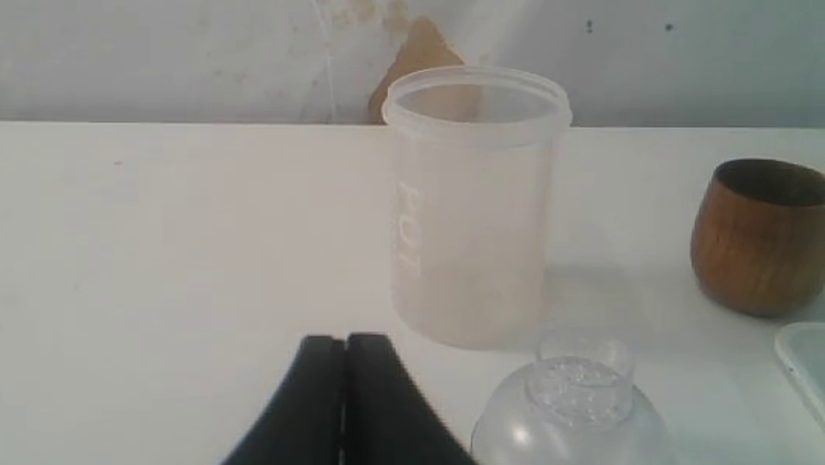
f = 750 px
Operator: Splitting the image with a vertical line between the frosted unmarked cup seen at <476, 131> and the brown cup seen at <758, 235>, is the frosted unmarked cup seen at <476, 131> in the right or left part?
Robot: left
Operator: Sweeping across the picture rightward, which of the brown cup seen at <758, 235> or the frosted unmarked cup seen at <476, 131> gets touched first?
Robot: the frosted unmarked cup
